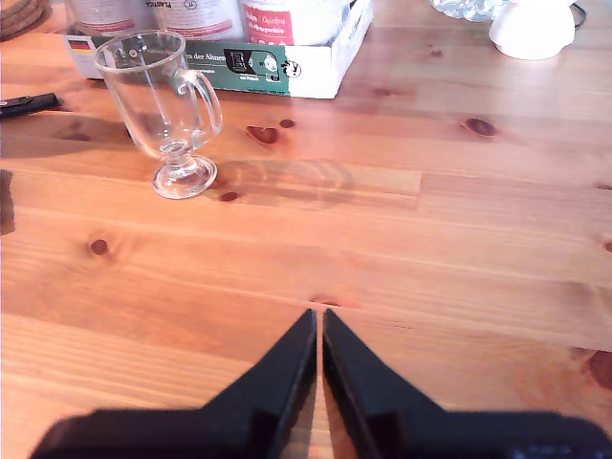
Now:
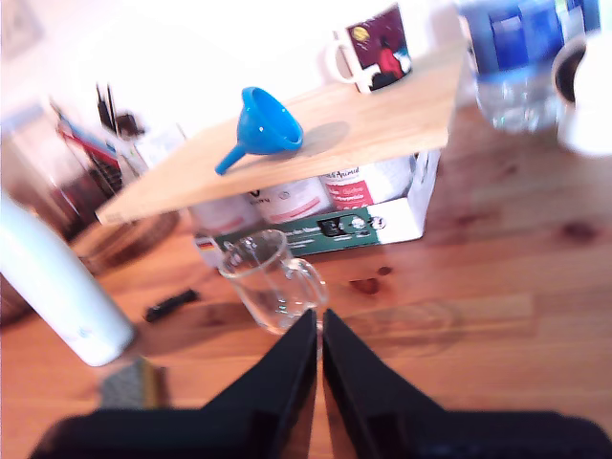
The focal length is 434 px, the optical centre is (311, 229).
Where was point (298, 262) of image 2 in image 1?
[195, 75]
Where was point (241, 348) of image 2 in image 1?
[108, 169]
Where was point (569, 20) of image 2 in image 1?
out of view
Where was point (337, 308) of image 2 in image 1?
[227, 150]
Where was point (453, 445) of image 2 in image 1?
on the gripper
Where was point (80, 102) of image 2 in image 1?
out of view
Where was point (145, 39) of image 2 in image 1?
out of view
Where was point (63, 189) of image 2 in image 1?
out of view
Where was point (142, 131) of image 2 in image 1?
out of view
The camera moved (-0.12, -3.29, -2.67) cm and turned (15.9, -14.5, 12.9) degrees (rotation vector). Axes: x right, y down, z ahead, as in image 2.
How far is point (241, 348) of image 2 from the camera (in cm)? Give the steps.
In image 1: (108, 169)
Lens distortion: small
Corrected for the turn = (108, 169) rotated by (-15.9, 14.5, -12.9) degrees = (234, 322)
Parallax in y = 322 - 348 = -26 px
Pixels from centre = 322 - 229 = 93 px
Depth = (focal length · move down - pixels from centre · move ahead) / parallax = (434 · (-3.29) - 93 · (-2.67)) / (-26) = (-1427.86 - (-248.31)) / (-26) = -1179.55 / (-26) = 45.4 cm
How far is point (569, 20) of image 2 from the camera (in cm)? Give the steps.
In image 1: out of view, so can't triangulate
Estimated depth ≈ 49.6 cm
